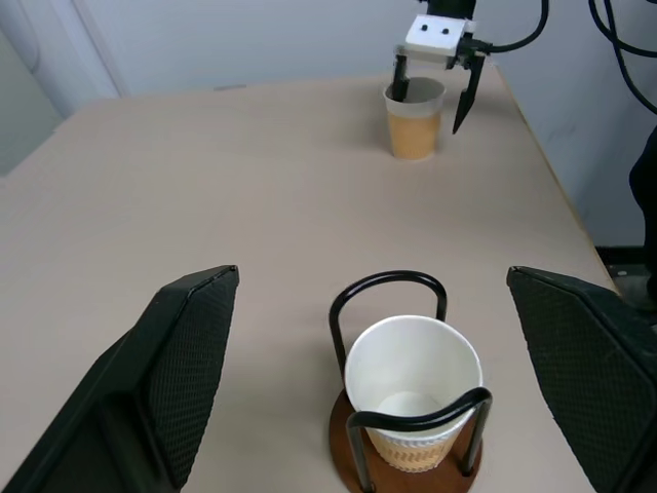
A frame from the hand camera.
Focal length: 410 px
**Question:** Of the two, the surface at (383, 327) and the surface at (600, 314), which is closest to the camera?
**Answer:** The surface at (600, 314)

**Question:** Looking at this photo, what's the depth of the surface at (426, 22) in millimeters? No need to be exact. Spell it out.
**Answer:** Three hundred ninety-eight millimetres

**Question:** How far is the surface at (598, 346) from where the picture was taken in millimeters? No need to be exact. Spell it out.
**Answer:** Sixty-eight millimetres

**Question:** If you measured from the camera, how much farther would the surface at (421, 136) be than the surface at (635, 433) in millimeters? No need to be exact. Spell it out.
**Answer:** Four hundred fourteen millimetres

**Question:** Depth reading at the surface at (457, 354) in millimeters? No need to be exact. Spell it out.
**Answer:** Two hundred twenty-six millimetres

**Question:** How far off is the surface at (421, 136) from the surface at (635, 433) in millimeters? No need to be exact. Spell it out.
**Answer:** Four hundred forty-eight millimetres

